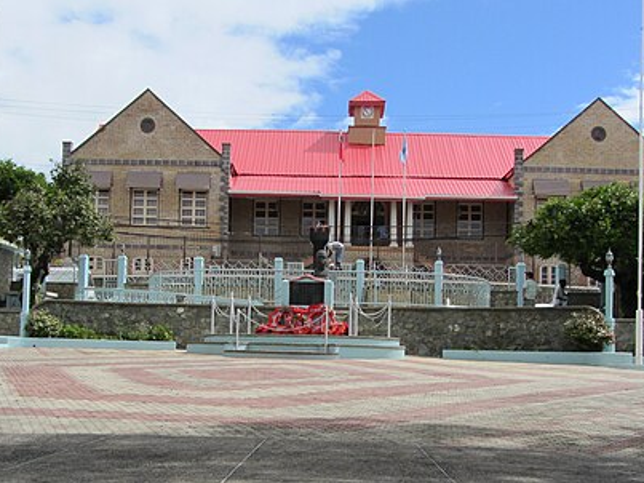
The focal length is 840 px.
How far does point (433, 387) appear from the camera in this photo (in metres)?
12.9

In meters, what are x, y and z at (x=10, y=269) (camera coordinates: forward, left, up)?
(29.11, 11.02, -0.98)

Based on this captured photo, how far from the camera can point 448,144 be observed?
4937 centimetres

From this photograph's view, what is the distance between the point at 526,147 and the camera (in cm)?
4880

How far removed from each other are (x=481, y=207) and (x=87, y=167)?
2093cm

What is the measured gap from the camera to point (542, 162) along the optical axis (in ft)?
145

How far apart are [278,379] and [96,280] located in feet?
63.5

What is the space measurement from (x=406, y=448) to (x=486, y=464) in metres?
0.84

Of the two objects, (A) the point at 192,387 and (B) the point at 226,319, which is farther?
(B) the point at 226,319

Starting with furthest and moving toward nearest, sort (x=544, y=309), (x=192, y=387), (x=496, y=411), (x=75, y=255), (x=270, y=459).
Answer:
(x=75, y=255) > (x=544, y=309) > (x=192, y=387) > (x=496, y=411) > (x=270, y=459)

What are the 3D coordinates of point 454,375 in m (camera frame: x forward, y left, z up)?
(15.94, -2.50, -2.52)

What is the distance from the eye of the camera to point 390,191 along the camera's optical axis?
43771 millimetres

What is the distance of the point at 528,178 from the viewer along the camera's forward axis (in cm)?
4397

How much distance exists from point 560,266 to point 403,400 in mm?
21841

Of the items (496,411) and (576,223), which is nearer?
(496,411)

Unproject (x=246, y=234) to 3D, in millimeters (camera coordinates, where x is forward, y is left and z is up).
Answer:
(44781, 4021, 381)

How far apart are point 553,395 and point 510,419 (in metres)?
3.15

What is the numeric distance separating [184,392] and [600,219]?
839 inches

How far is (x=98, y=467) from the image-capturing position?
5.73 metres

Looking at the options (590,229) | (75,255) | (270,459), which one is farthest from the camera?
(75,255)

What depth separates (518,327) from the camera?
24878mm

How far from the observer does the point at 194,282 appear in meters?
26.6

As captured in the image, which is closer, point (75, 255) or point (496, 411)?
point (496, 411)
